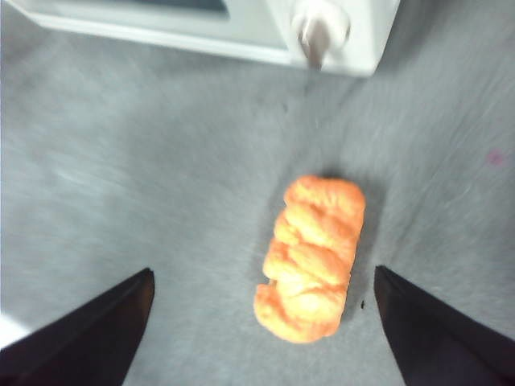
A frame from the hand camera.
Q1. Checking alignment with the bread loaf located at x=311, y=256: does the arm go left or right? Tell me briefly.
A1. Right, as far as I can tell.

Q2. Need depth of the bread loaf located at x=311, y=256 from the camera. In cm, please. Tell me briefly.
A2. It's about 22.6 cm away.

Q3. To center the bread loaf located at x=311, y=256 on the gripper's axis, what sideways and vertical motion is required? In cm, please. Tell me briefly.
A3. Go 2.9 cm to the right and 4.7 cm down.

